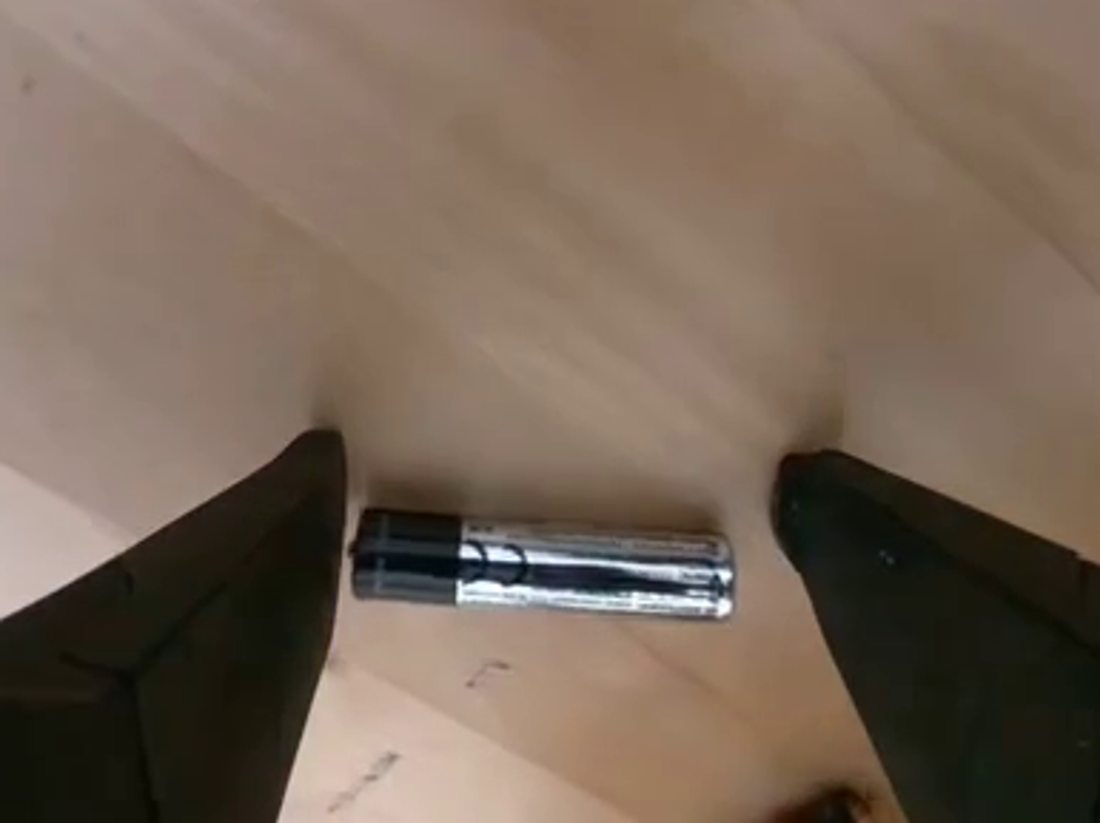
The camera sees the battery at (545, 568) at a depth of 4in.
